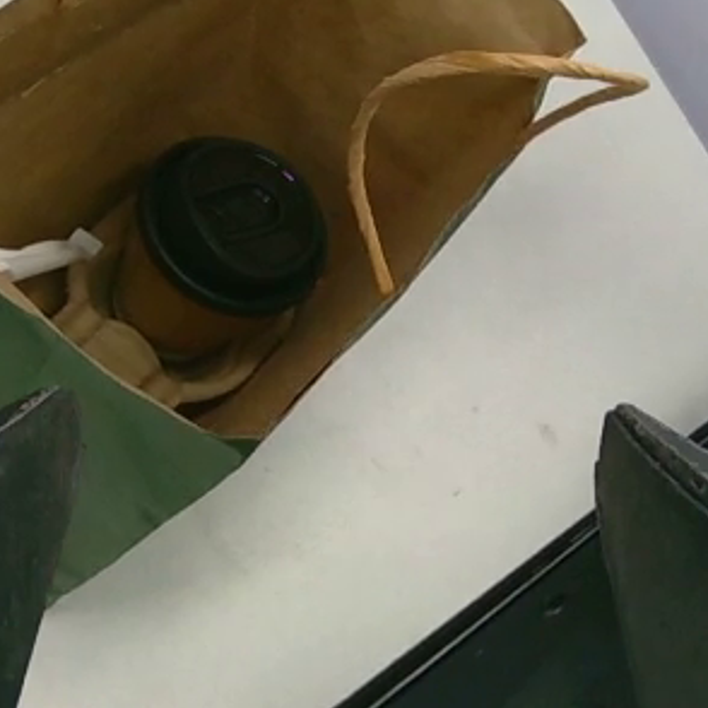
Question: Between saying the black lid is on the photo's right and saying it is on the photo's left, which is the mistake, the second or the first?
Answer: the first

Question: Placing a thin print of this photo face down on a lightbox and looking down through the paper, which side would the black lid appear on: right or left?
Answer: right

